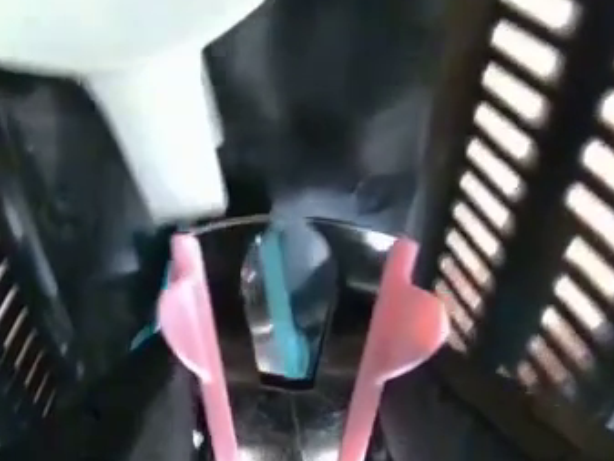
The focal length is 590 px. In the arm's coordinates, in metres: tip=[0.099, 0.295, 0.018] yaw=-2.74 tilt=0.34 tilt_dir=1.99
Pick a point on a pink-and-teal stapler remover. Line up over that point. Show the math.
Pink-and-teal stapler remover: pixel (285, 365)
Spot straight below the gripper: (293, 338)
Offset right in the image ≈ -0.002 m
Offset up in the image ≈ 0.010 m (measured in the arm's xy plane; from this camera angle, the point appears below the landing spot)
Image right, in the arm's axes = (cos(yaw), sin(yaw)) = (cos(-2.74), sin(-2.74)) = (-0.920, -0.391)
Image up, in the arm's axes = (-sin(yaw), cos(yaw)) = (0.391, -0.920)
Move = offset right × image right + offset up × image up = -0.002 × (-0.920, -0.391) + 0.010 × (0.391, -0.920) = (0.006, -0.008) m
New position = tip + move = (0.099, 0.295) + (0.006, -0.008) = (0.105, 0.287) m
Length of the move = √(0.006² + (-0.008)²) = 0.010 m
Already lined up (within 0.02 m)? 0.010 < 0.02, so yes
